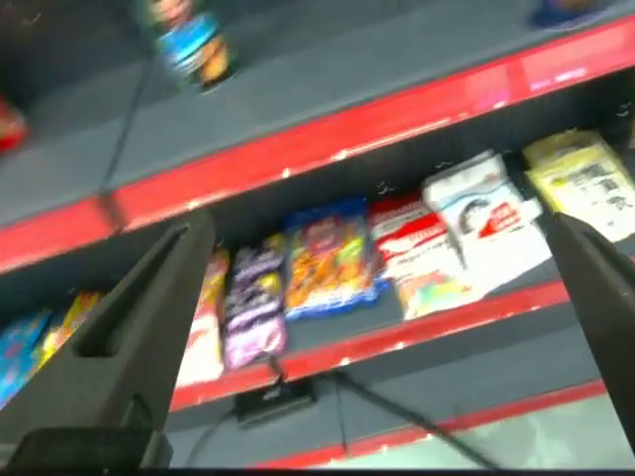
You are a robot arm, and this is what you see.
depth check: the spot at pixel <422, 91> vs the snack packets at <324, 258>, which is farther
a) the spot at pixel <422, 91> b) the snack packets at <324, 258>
b
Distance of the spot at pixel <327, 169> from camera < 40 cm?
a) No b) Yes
a
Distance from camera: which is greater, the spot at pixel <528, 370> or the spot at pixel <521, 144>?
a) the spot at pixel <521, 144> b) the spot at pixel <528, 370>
b
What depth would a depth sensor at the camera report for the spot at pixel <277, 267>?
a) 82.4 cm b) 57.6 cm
a
